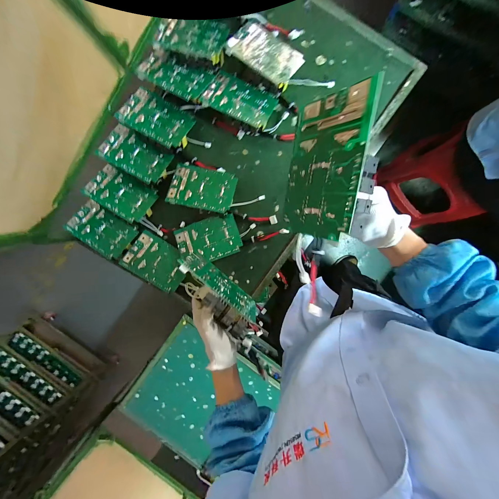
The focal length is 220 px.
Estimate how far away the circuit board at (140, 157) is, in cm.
57.3
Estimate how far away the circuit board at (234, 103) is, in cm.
55.1
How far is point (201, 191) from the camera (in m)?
0.568
